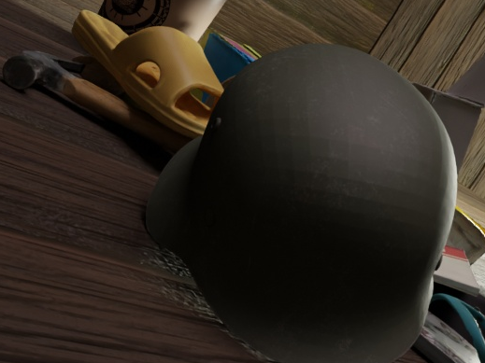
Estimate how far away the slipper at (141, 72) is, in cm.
88.0
